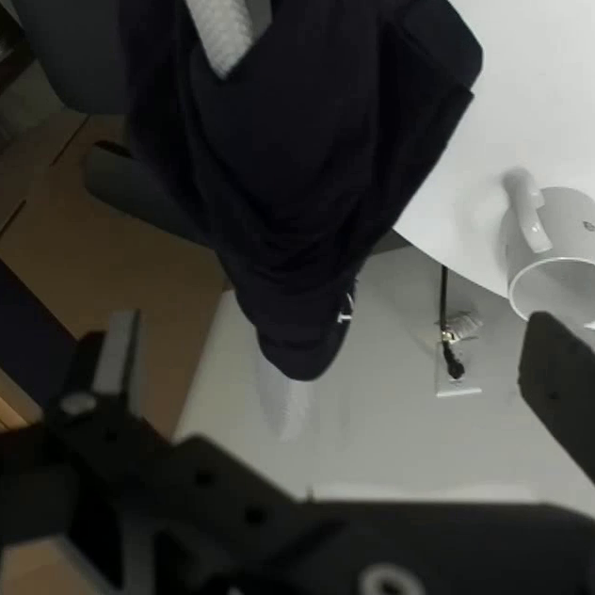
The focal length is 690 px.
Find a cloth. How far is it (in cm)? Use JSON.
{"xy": [303, 134], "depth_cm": 26.8}
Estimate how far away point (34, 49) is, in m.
1.067
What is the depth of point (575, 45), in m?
0.535
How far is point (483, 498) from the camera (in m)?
0.974
